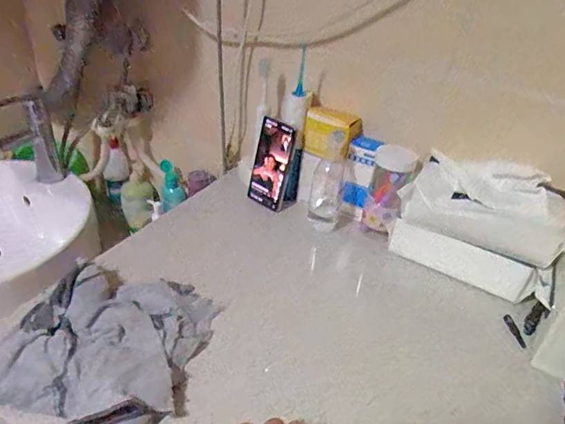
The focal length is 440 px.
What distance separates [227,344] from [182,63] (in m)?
0.581

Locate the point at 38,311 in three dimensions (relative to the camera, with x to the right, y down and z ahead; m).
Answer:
(-0.297, 0.121, 0.534)

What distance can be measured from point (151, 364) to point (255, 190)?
0.397m

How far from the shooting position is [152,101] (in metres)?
0.954

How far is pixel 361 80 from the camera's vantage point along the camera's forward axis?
762mm

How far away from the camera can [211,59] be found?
0.852 meters

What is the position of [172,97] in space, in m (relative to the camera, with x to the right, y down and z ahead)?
(-0.239, -0.247, 0.951)

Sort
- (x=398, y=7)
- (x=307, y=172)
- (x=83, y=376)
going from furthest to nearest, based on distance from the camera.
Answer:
(x=307, y=172)
(x=398, y=7)
(x=83, y=376)

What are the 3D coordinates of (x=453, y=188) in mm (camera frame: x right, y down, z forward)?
(253, -35, 649)

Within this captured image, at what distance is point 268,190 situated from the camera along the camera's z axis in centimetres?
79.3

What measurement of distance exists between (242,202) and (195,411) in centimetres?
41.8

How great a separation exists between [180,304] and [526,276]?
19.29 inches

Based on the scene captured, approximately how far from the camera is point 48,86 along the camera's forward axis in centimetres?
86.3

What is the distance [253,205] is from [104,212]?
500 mm

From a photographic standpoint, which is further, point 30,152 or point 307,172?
point 30,152

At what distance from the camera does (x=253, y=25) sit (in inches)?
30.63

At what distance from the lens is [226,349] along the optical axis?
54.1 cm

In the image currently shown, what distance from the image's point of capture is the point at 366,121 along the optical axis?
82.3cm

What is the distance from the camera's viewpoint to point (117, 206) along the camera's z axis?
1123mm

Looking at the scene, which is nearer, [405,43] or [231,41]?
[405,43]

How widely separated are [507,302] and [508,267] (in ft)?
0.165

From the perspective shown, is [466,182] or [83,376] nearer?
[83,376]

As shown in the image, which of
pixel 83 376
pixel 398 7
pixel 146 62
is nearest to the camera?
pixel 83 376
